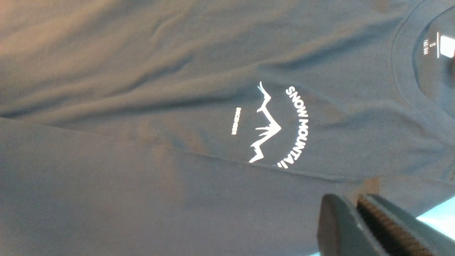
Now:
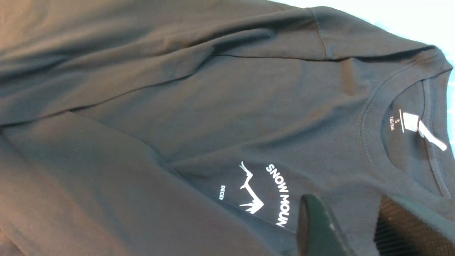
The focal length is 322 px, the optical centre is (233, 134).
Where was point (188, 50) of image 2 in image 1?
out of view
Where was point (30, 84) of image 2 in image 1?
out of view
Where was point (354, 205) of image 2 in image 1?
[376, 132]
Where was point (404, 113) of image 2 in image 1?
[442, 37]
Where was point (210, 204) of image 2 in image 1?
[225, 125]
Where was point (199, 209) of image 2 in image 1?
[213, 130]
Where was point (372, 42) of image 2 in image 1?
out of view
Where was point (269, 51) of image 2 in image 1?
out of view
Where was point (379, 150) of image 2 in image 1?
[409, 76]
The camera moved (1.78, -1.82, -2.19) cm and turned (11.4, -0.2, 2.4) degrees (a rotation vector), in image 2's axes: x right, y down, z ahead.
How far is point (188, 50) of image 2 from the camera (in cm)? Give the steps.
Match in image 1: out of view, so can't triangulate
Estimated depth ≈ 43.7 cm
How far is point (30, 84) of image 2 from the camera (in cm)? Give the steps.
Match in image 1: out of view, so can't triangulate
Estimated depth ≈ 42.9 cm
